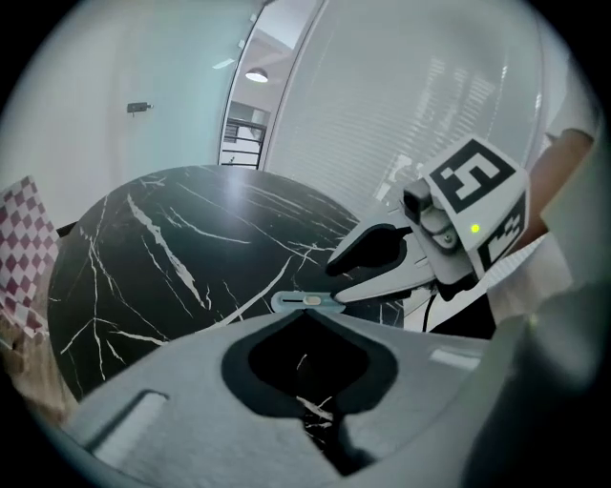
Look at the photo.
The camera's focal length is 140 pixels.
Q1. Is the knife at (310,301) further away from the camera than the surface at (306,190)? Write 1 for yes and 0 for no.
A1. 0

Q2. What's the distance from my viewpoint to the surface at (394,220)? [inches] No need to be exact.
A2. 6 inches

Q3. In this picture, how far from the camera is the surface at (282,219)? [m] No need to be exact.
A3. 0.36 metres

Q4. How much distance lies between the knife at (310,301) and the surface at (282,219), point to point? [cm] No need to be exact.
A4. 23 centimetres

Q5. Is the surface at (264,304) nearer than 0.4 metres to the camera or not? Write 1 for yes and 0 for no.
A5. 1

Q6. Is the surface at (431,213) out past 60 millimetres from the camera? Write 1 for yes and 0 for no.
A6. 1

